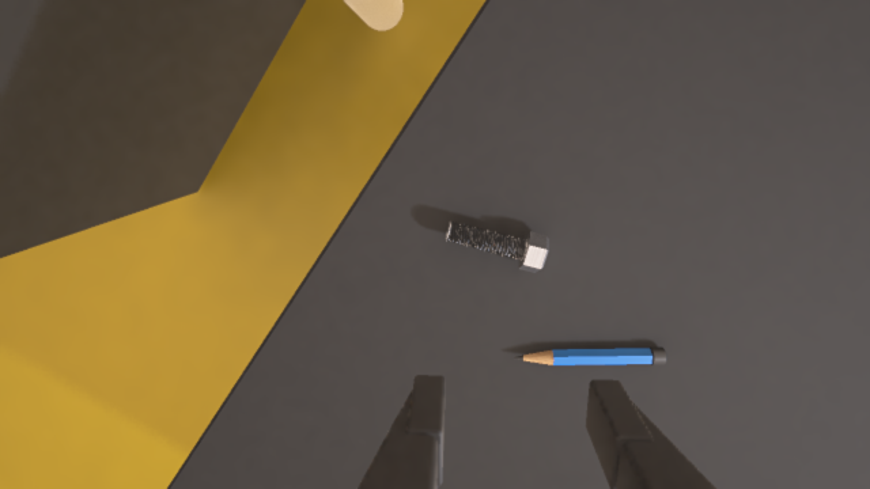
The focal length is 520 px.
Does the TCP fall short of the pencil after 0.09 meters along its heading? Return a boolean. True
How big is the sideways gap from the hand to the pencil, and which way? Right: 0.065 meters
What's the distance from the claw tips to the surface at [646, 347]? About 0.198 meters
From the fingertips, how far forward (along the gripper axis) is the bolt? About 0.147 meters
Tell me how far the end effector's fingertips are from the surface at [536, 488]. About 0.230 meters
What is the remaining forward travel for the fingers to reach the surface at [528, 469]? About 0.160 meters
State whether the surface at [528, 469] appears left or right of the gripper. Right
